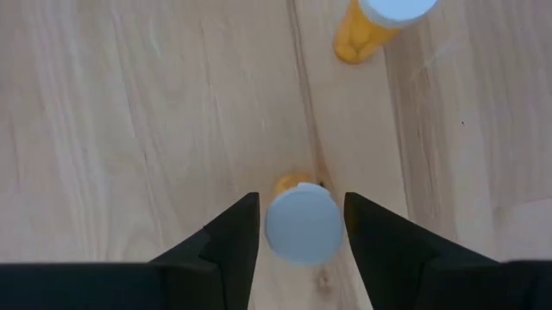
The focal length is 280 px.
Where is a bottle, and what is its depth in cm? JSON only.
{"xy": [374, 20], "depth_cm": 9.2}
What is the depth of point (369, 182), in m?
0.152
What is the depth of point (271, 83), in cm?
14.9
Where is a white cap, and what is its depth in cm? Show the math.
Pixel: (304, 223)
Edges: (304, 182), (304, 263)
Size in the image = 263 - 182 = 81 px
Physical size ~ 2.7 cm
Depth = focal length * physical size / size in the image = 280 * 2.7 / 81 = 9.3 cm
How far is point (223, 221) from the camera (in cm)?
7.9
